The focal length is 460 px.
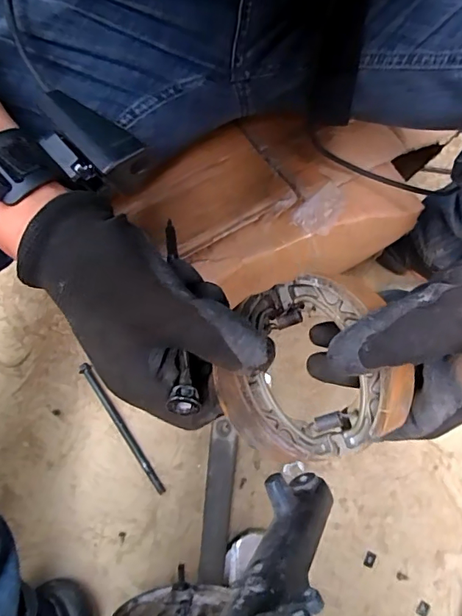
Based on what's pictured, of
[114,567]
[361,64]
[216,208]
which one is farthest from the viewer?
[114,567]

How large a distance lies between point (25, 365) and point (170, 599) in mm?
335

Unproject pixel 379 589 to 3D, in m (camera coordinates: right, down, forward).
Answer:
(0.176, 0.333, 0.542)

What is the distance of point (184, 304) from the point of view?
21.5 cm

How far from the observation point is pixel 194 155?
0.438 metres

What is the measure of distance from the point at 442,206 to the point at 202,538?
0.468 m

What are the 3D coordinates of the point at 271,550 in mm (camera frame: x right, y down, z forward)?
(24, 142, 269)

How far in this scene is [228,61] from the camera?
0.344m

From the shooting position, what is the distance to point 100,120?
0.268 meters

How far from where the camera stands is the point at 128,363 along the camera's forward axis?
0.227 metres

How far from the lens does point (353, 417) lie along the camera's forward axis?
239mm

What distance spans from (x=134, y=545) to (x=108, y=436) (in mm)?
132

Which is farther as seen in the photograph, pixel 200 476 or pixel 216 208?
pixel 200 476

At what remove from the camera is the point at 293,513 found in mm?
300

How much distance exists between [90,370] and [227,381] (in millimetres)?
406

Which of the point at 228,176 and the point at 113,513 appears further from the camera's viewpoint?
the point at 113,513

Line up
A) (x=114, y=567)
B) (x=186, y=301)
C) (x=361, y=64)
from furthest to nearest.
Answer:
(x=114, y=567) → (x=361, y=64) → (x=186, y=301)

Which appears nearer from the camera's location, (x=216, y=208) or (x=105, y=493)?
(x=216, y=208)

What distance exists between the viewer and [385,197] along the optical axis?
45.1cm

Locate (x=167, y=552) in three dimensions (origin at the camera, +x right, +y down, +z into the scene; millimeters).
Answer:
(-75, 292, 549)

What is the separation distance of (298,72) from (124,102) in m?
0.135

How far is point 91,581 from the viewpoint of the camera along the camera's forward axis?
543 mm

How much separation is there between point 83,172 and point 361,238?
1.001 ft
